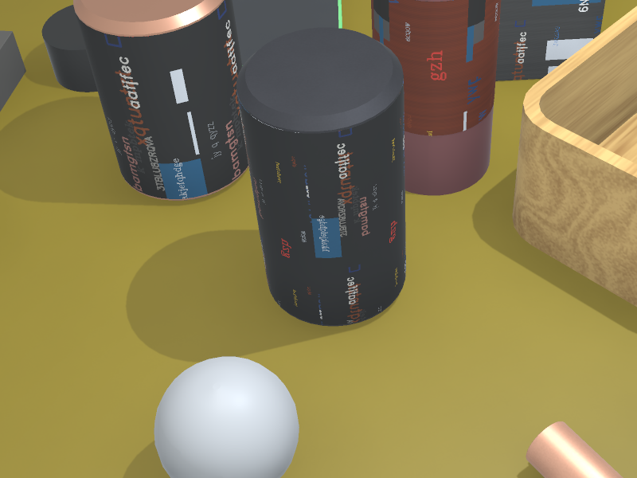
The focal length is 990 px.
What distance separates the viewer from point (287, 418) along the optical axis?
1.226 ft

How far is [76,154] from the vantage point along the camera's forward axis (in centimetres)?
55.4

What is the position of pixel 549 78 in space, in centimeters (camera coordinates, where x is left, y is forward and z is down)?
(-10.6, 45.6, -7.4)

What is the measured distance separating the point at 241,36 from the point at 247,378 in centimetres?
29.7

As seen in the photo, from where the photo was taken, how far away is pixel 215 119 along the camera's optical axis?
1.604 feet

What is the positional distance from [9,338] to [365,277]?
0.171 meters

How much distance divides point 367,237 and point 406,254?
7.3 centimetres

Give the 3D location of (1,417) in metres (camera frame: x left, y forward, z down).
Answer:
(0.138, 0.433, 0.078)

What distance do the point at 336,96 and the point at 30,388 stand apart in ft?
0.633

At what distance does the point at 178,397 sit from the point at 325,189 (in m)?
0.098

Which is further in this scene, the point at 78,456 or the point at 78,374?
the point at 78,374

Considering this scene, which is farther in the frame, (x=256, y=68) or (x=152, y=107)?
(x=152, y=107)

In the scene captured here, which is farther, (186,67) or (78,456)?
(186,67)

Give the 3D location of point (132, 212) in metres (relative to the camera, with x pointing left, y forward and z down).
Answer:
(0.097, 0.518, -0.014)

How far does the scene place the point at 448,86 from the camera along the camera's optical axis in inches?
18.16

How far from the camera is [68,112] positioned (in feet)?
1.909

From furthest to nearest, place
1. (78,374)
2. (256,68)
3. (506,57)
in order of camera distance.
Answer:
1. (506,57)
2. (78,374)
3. (256,68)

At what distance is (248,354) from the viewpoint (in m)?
0.447

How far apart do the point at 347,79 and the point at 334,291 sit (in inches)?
3.86

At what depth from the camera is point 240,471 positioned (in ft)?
1.187

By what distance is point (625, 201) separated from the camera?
0.419 meters

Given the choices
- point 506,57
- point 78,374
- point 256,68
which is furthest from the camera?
point 506,57

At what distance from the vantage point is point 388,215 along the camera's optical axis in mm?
415
